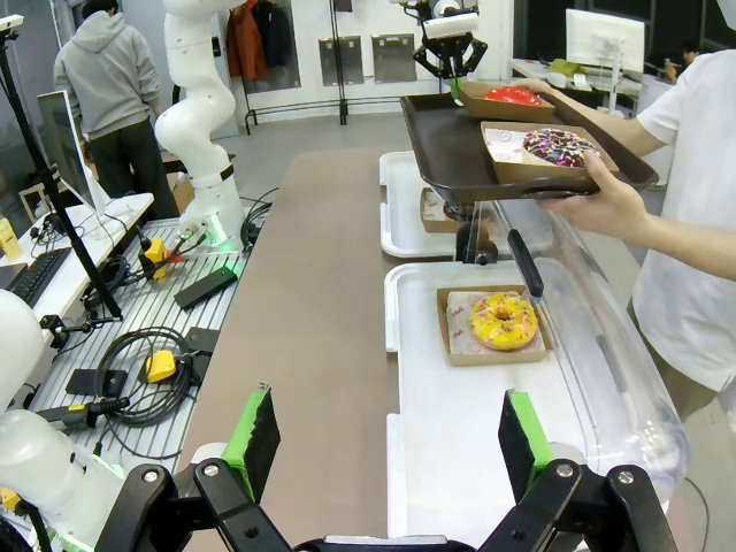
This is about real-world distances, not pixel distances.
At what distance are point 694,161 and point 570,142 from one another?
0.748 ft

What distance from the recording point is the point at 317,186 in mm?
968

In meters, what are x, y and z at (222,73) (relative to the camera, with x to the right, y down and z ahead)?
(-1.469, -2.129, 3.609)

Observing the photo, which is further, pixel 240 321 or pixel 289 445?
pixel 240 321

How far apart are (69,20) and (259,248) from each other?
4.62 meters

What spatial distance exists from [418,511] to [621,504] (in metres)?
0.35

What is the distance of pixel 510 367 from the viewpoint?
1.670 feet

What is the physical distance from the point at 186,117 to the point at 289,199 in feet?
1.01

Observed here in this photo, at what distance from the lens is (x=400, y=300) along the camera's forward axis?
2.024 ft

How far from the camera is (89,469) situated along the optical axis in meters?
0.43

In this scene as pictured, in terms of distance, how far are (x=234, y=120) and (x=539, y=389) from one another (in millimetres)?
4296

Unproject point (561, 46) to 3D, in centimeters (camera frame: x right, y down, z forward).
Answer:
(192.8, -240.5, 338.1)

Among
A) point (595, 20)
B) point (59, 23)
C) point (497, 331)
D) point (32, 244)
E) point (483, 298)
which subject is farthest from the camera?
point (59, 23)

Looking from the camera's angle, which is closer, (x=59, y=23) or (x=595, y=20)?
(x=595, y=20)

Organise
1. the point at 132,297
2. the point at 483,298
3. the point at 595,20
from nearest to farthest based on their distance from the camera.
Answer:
the point at 483,298 → the point at 132,297 → the point at 595,20

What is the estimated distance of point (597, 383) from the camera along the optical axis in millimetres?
471

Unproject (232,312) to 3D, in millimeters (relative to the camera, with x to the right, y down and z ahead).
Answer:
(-220, 42, 645)

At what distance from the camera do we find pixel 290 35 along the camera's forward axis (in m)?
3.63

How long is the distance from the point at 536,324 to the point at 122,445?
701 mm

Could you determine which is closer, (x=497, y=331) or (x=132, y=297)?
(x=497, y=331)

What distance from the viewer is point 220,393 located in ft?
1.71

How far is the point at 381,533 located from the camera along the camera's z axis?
369 mm

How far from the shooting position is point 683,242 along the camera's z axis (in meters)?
0.38
